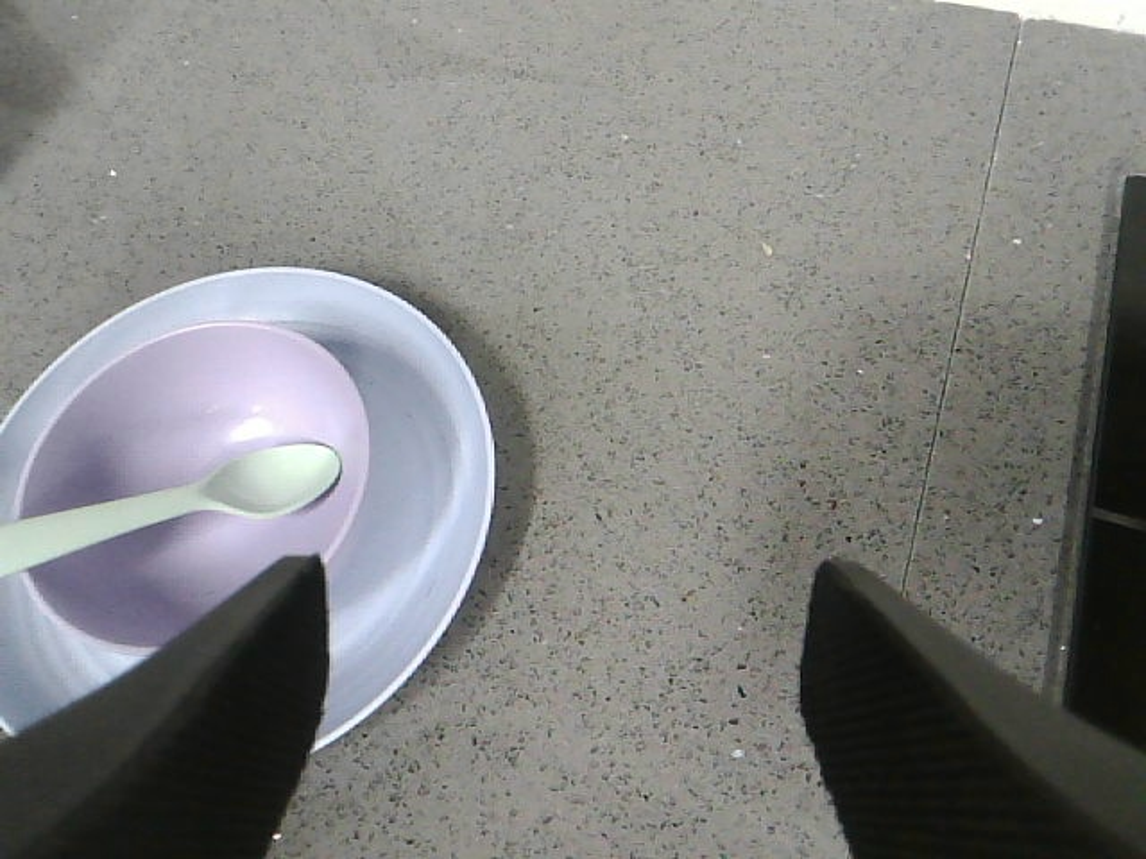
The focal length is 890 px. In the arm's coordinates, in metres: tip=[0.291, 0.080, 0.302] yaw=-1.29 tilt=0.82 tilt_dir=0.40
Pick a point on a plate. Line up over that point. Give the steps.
Plate: at (421, 485)
Where the gripper would land: (635, 746)
Gap right in the image ≈ -0.086 m
Gap up in the image ≈ 0.101 m
Image right, in the arm's axes = (cos(yaw), sin(yaw)) = (cos(-1.29), sin(-1.29)) = (0.277, -0.961)
Image up, in the arm's axes = (-sin(yaw), cos(yaw)) = (0.961, 0.277)
Move = gap right × image right + gap up × image up = -0.086 × (0.277, -0.961) + 0.101 × (0.961, 0.277) = (0.073, 0.111) m
Goal = tip + move = (0.291, 0.080) + (0.073, 0.111) = (0.364, 0.191) m
Distance to move = √(0.073² + 0.111²) = 0.133 m
Lined up already (within 0.02 m)? 0.133 ≥ 0.02, so no
